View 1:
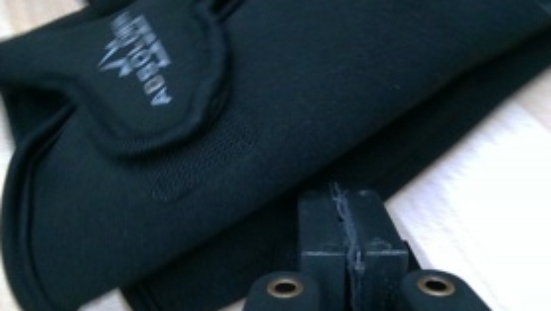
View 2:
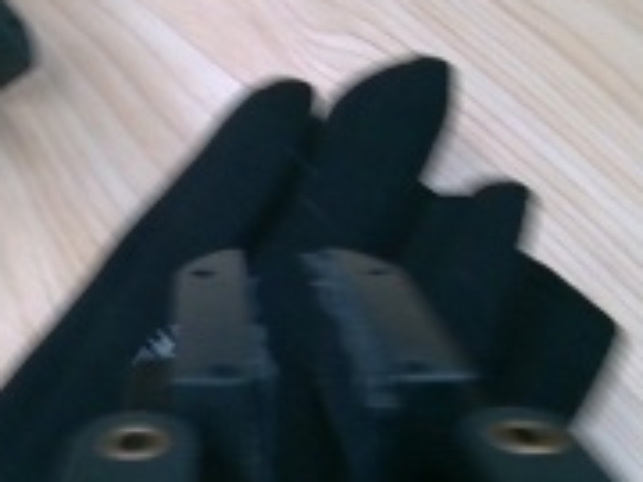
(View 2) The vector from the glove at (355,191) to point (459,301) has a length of 1.6 inches.
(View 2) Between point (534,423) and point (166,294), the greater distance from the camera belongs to point (166,294).
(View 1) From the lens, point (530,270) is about 4.0 inches away.
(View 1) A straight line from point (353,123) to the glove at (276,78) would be 0.8 inches long.
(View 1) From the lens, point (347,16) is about 3.9 inches away.
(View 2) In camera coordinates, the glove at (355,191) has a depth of 7.8 inches.
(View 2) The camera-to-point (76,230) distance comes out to 7.5 inches.
